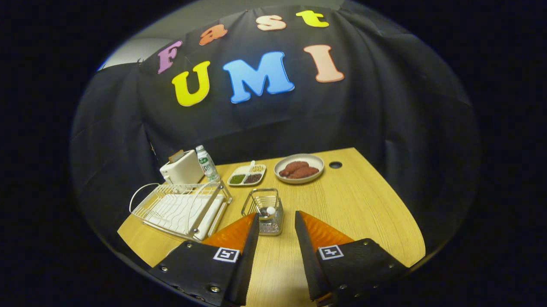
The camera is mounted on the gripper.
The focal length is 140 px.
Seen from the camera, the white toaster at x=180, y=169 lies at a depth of 20.1 inches.
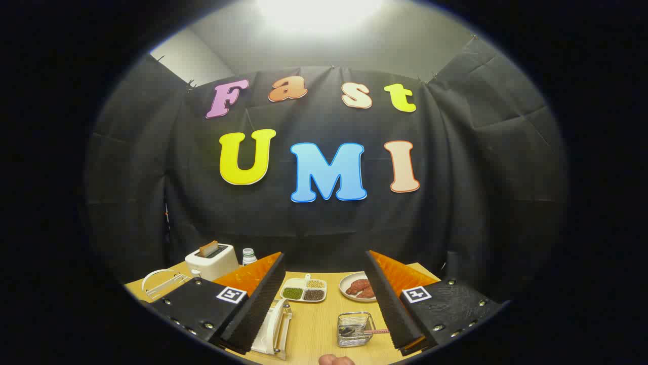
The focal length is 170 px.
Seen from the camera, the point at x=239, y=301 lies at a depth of 2.2 inches.
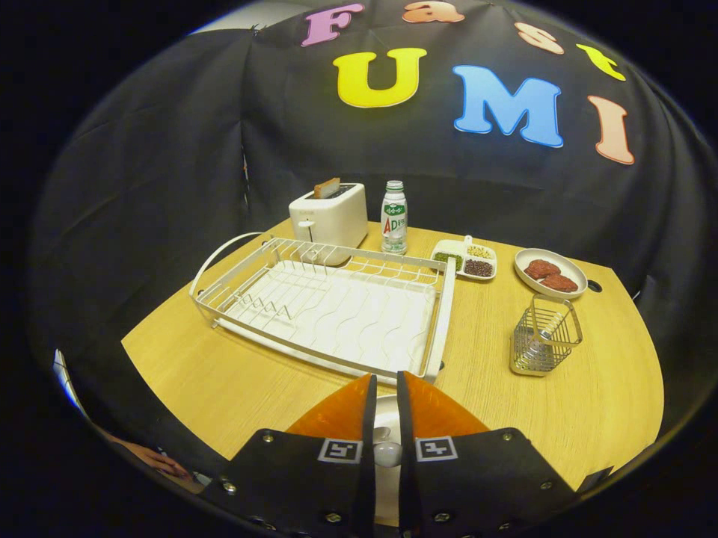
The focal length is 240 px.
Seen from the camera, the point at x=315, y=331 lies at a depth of 14.7 inches.
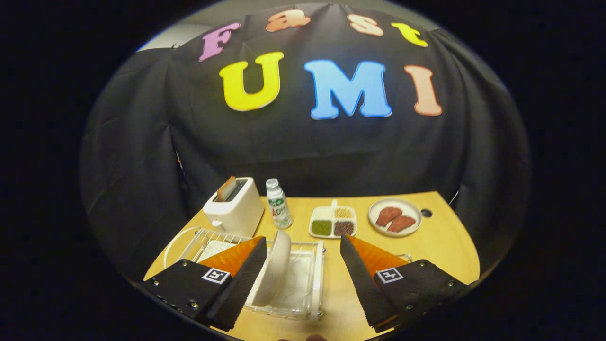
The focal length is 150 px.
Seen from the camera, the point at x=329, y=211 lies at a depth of 21.3 inches.
